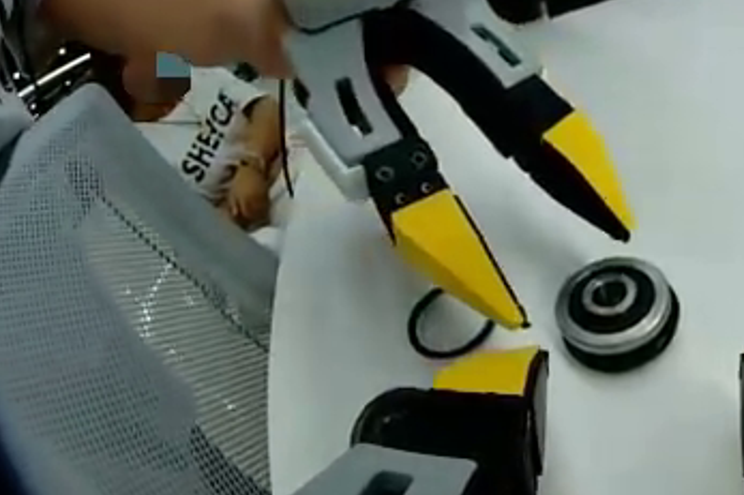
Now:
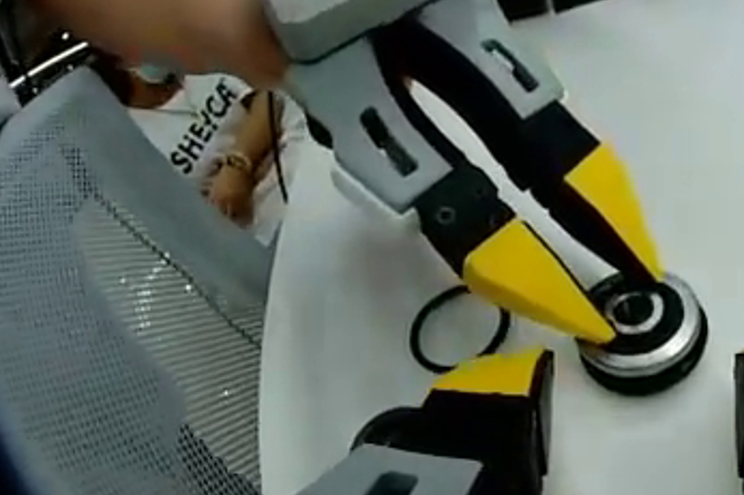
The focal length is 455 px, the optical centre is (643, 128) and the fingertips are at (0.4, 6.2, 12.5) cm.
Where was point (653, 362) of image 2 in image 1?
[627, 340]
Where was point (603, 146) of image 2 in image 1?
[578, 114]
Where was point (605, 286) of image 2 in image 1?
[585, 273]
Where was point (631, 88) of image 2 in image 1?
[619, 90]
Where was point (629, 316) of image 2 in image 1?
[605, 299]
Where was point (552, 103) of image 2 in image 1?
[532, 77]
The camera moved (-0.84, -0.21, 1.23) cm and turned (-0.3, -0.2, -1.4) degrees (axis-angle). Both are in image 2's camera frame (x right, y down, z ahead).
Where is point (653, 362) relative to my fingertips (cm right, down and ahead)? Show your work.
Match in image 1: (627, 340)
Lens distortion: significant, but it mostly cancels in the depth
Corrected for the turn = (627, 340) rotated by (0.3, 0.2, 1.4) degrees = (623, 337)
Disparity in x = 623 - 653 = -30 px
Pixels from centre = 623 - 643 = -20 px
Depth = (focal length * move right - pixels from centre * move ahead) / disparity = (455 * (-0.84) - (-20) * 1.23) / (-30) = (-382.2 - (-24.6)) / (-30) = -357.6 / (-30) = 11.9 cm
Right of the camera ≈ 0.3 cm
Down from the camera ≈ 6.8 cm
Offset = (right, down, depth) - fingertips = (0.3, 6.8, 11.9) - (0.4, 6.2, 12.5) = (-0.1, 0.6, -0.6) cm
Between the fingers? yes
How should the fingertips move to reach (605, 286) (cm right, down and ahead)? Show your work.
Match in image 1: (585, 273)
Lens distortion: small
Corrected for the turn = (585, 273) rotated by (0.3, 0.2, 1.4) degrees = (583, 269)
Disparity in x = 583 - 605 = -22 px
Pixels from centre = 583 - 643 = -60 px
Depth = (focal length * move right - pixels from centre * move ahead) / disparity = (455 * (-0.84) - (-60) * 1.23) / (-22) = (-382.2 - (-73.8)) / (-22) = -308.4 / (-22) = 14.0 cm
Right of the camera ≈ -1.2 cm
Down from the camera ≈ 5.1 cm
Offset = (right, down, depth) - fingertips = (-1.2, 5.1, 14.0) - (0.4, 6.2, 12.5) = (-1.6, -1.1, 1.5) cm
Between the fingers? maybe
